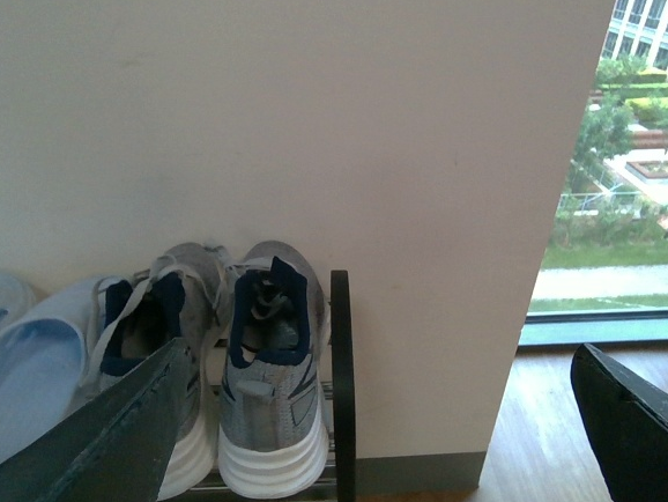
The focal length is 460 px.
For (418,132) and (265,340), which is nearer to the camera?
(265,340)

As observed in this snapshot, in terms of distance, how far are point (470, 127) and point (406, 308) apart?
23.7 centimetres

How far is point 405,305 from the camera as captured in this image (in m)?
0.581

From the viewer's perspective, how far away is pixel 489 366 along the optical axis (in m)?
0.653

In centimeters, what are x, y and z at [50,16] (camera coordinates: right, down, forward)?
(-24.2, -20.0, 39.5)

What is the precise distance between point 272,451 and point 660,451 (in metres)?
0.314

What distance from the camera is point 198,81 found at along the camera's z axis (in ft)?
1.398

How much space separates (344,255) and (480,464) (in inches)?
21.63

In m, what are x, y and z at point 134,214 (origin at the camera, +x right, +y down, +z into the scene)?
(-0.214, -0.039, 0.496)

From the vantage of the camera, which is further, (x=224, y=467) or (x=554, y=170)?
(x=554, y=170)

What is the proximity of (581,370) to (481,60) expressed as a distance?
396 mm

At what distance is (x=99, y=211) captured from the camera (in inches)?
19.44

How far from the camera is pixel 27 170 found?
46.7 centimetres

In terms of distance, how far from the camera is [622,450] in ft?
0.269

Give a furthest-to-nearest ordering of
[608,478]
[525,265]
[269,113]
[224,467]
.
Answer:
1. [525,265]
2. [269,113]
3. [224,467]
4. [608,478]

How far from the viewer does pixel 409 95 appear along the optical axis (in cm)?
43.9

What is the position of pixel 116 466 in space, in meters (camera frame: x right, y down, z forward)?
(-0.035, 0.035, 0.074)

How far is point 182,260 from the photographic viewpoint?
1.395ft

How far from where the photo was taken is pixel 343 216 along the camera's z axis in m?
0.506

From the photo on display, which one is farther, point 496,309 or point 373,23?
point 496,309

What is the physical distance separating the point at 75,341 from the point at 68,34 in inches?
10.68

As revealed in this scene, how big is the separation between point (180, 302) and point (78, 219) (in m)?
0.211

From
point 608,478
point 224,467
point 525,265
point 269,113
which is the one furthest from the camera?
point 525,265
